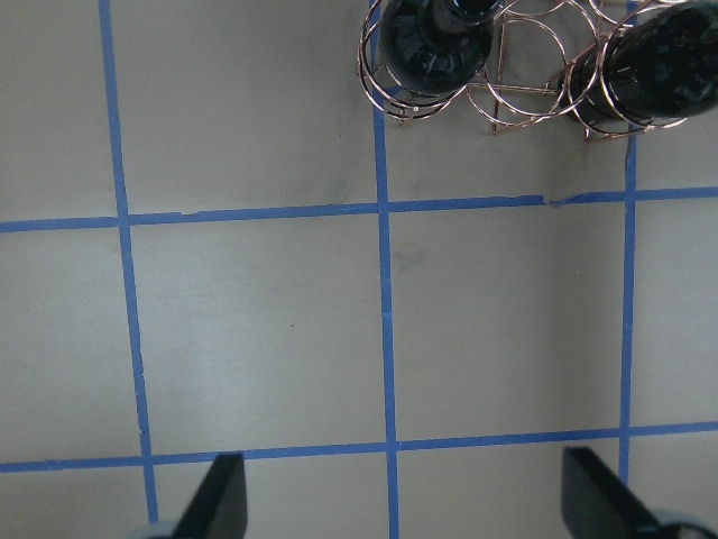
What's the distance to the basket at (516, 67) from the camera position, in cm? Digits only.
47.7
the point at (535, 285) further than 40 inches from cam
No.
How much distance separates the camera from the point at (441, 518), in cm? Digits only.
53.5
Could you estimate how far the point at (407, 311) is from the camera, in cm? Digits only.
50.5
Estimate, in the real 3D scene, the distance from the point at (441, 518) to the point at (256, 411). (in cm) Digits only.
22.1
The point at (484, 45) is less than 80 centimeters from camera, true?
Yes.
